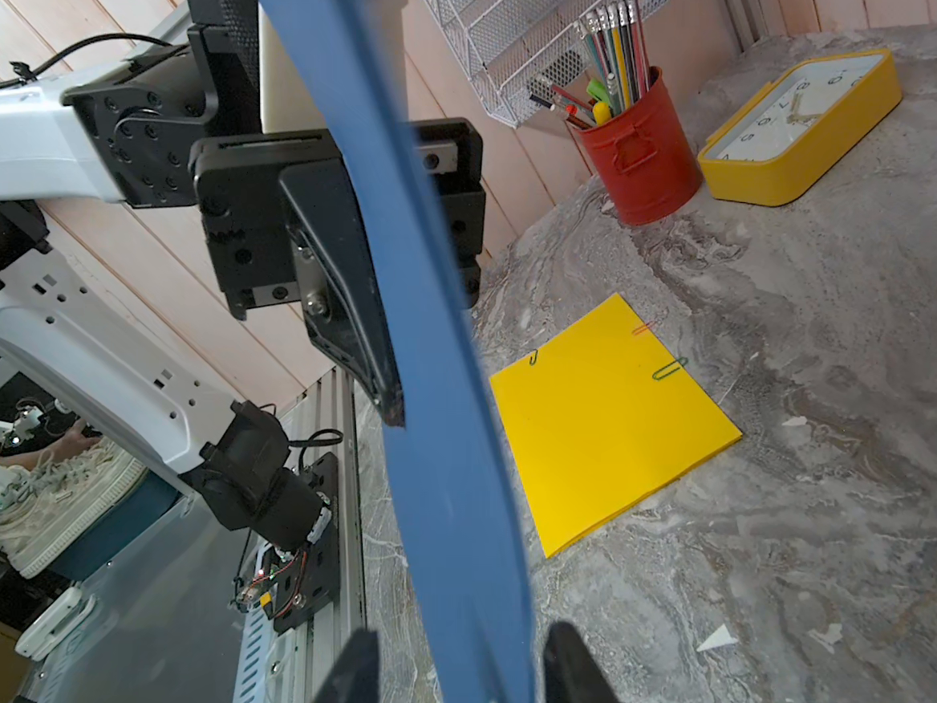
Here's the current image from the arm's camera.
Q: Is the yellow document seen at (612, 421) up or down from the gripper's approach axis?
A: Down.
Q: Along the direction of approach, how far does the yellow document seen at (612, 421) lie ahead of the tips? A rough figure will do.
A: 29 centimeters.
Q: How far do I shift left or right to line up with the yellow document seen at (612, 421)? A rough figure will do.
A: 11 centimeters right.
